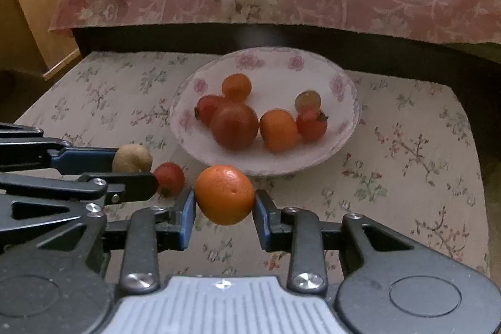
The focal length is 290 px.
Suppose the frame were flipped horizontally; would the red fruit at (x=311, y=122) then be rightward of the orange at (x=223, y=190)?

no

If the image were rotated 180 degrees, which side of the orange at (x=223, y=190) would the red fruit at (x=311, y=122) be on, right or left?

left

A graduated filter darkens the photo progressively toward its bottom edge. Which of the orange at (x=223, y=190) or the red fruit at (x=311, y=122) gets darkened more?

the orange

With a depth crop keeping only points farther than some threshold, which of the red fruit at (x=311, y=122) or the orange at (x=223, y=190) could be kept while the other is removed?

the red fruit

